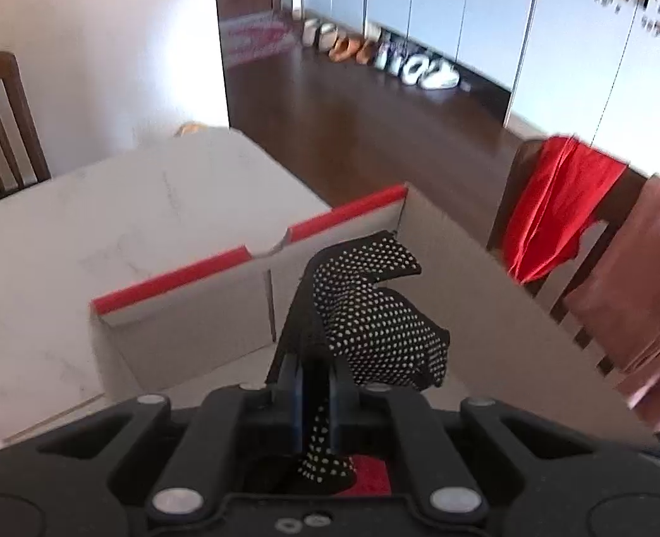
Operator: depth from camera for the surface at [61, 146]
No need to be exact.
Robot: Approximately 105 cm
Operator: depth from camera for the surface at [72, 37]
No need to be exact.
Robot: Approximately 90 cm
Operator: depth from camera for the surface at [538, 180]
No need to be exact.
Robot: Approximately 50 cm
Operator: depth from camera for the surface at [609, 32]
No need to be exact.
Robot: Approximately 127 cm
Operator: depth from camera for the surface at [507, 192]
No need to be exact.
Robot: Approximately 55 cm
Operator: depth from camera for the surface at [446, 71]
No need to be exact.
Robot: Approximately 209 cm
